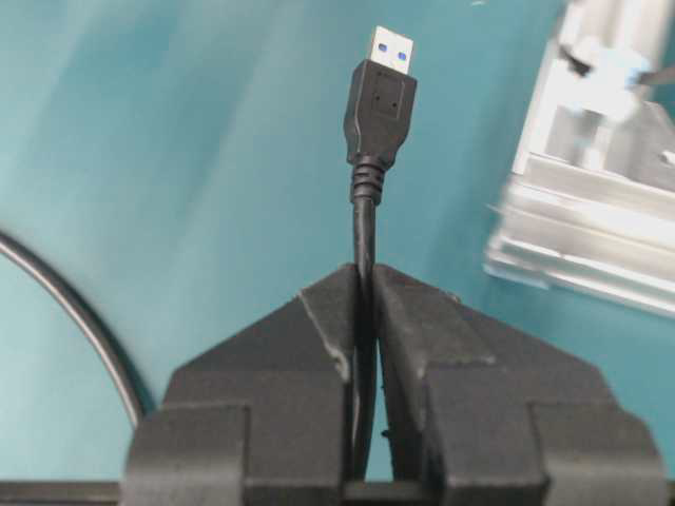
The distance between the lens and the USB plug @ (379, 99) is 163mm.
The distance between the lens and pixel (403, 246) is 231mm.
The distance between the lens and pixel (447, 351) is 89mm.
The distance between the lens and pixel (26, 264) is 233mm.
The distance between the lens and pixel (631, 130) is 207mm.
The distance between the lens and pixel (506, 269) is 223mm.
